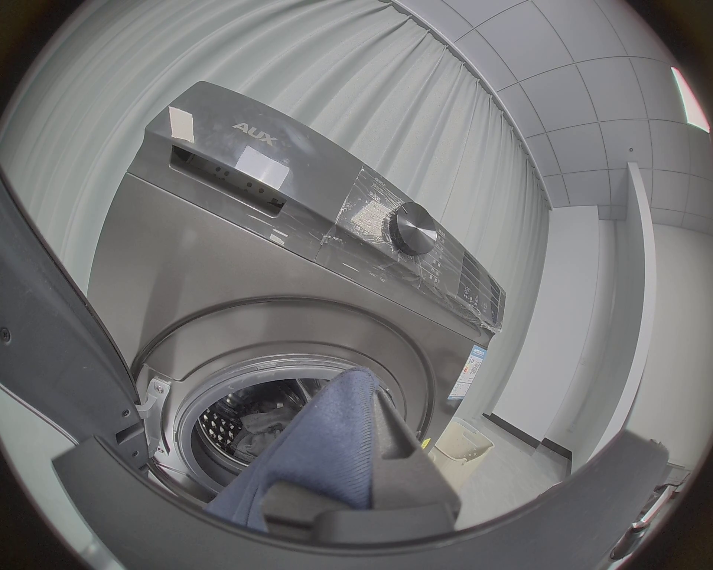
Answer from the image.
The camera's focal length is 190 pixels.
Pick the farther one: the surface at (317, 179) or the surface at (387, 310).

The surface at (387, 310)

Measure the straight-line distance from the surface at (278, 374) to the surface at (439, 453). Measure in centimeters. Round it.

About 108 cm

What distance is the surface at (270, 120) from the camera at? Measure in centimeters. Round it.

About 14 cm

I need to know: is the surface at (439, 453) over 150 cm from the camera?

No

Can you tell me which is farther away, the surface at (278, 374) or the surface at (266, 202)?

The surface at (278, 374)

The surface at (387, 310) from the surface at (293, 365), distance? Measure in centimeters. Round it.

About 12 cm

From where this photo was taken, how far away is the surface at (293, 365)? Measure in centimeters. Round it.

About 18 cm

